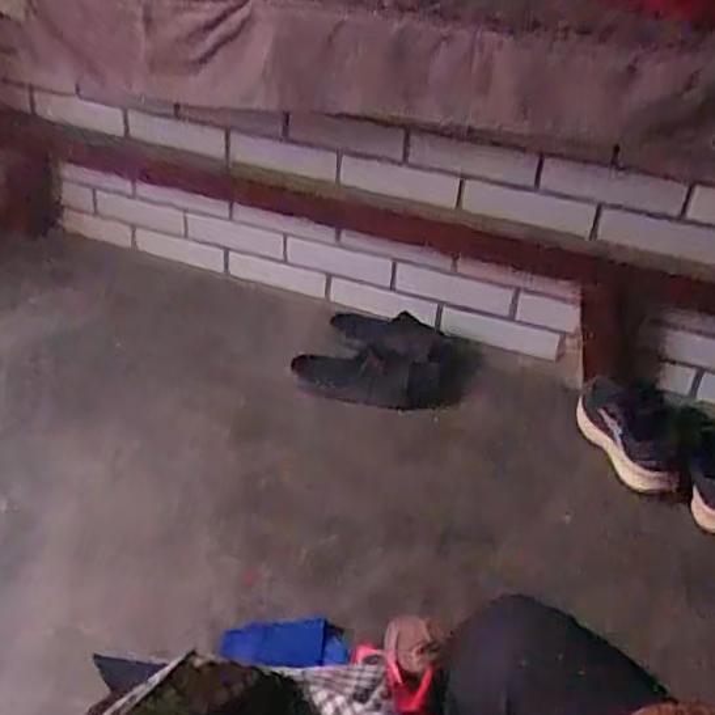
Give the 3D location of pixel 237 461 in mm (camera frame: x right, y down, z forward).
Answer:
(-186, 161, 1184)

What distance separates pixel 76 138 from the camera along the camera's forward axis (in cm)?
159.6

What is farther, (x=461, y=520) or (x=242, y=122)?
(x=242, y=122)

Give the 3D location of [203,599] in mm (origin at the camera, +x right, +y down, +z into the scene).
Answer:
(-207, 325, 1026)

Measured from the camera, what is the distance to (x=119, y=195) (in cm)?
166.3

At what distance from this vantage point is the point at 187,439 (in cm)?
118.0

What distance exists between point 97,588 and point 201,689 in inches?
13.35

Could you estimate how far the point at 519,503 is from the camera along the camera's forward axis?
1.227 m

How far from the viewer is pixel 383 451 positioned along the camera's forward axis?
1.239 meters

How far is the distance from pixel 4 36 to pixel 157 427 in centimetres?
83.8

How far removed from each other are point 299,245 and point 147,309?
13.91 inches

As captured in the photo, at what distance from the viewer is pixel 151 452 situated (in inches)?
45.53

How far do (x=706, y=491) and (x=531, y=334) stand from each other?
0.455 metres

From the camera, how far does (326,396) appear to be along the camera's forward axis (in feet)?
4.395

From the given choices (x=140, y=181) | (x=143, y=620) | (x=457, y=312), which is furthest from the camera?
(x=140, y=181)

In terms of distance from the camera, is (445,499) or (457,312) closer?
(445,499)

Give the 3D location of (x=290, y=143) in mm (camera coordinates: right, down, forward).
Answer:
(-125, -398, 1420)

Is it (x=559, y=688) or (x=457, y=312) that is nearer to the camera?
(x=559, y=688)

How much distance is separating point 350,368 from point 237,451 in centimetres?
33.0

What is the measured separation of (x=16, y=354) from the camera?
143.2 cm

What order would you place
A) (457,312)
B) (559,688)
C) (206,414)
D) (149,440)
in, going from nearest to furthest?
(559,688) → (149,440) → (206,414) → (457,312)

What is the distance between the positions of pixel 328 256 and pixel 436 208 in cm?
29.2

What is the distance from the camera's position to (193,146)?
153.4 centimetres
